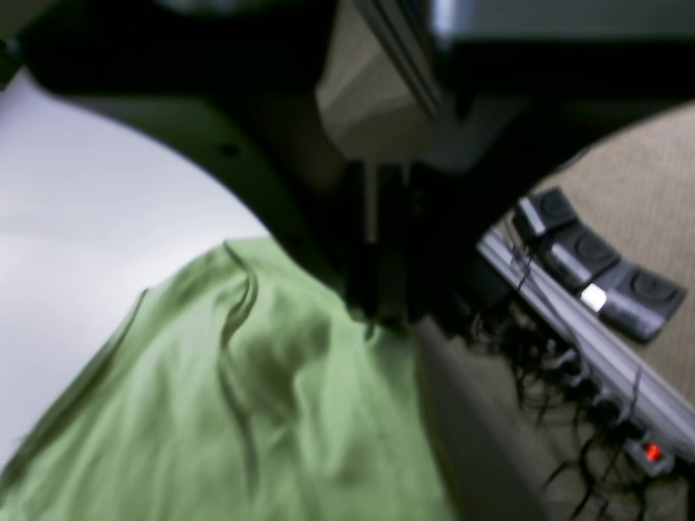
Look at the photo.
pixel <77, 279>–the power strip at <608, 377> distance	32 in
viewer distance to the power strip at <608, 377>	27 in
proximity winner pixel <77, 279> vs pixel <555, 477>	pixel <77, 279>
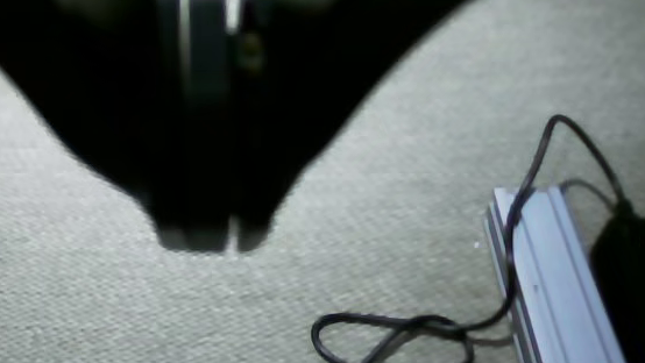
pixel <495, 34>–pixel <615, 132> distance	8 in
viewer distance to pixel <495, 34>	37 in
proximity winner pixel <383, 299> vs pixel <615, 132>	pixel <383, 299>
